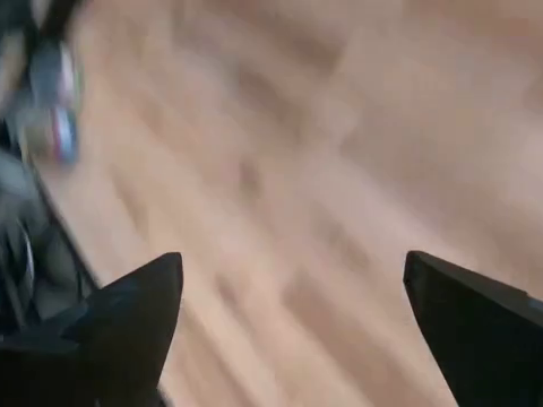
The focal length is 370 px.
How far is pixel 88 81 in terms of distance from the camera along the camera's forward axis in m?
0.539

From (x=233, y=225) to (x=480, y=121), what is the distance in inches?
9.12

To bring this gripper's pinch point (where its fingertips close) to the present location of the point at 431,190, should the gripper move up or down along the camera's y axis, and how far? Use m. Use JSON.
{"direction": "up", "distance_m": 0.028}

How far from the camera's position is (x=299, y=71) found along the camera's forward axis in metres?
0.346

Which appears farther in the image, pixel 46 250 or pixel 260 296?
pixel 46 250

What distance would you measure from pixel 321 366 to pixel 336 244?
0.342 ft

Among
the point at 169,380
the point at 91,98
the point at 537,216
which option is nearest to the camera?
the point at 537,216

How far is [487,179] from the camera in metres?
0.259

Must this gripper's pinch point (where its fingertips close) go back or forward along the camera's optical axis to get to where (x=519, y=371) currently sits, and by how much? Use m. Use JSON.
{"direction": "back", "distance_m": 0.044}

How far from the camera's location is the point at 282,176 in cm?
34.6

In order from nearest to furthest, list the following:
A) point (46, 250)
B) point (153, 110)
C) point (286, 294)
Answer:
point (286, 294), point (153, 110), point (46, 250)

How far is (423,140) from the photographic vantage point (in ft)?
0.929

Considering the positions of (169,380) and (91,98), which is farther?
(91,98)

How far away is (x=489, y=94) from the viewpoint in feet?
0.862

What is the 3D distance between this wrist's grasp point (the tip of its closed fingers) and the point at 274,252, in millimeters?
236

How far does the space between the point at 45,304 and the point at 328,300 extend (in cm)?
198.9

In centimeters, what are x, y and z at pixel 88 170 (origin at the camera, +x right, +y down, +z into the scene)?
(-26.2, -4.8, 51.6)

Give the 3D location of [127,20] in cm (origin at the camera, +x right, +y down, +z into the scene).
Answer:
(-20.1, -25.4, 50.1)

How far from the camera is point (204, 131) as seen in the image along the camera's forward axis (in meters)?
0.404

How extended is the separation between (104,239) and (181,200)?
148 mm

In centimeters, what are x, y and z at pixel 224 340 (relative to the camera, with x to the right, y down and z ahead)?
(-4.7, 13.8, 36.5)

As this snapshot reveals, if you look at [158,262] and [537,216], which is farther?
[537,216]

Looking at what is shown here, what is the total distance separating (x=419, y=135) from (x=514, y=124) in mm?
62

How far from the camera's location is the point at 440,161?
276 mm

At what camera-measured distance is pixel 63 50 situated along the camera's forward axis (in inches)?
21.82

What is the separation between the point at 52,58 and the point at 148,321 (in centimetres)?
61.0

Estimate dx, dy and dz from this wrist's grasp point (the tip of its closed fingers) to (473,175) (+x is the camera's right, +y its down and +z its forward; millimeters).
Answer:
(136, -38, 155)
